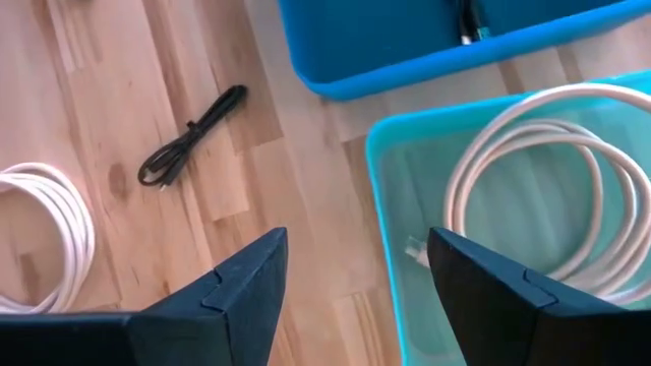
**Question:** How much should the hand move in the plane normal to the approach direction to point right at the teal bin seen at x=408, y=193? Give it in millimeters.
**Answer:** Right: 50 mm and down: 44 mm.

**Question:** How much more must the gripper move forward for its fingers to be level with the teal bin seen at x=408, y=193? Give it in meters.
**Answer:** 0.15 m.

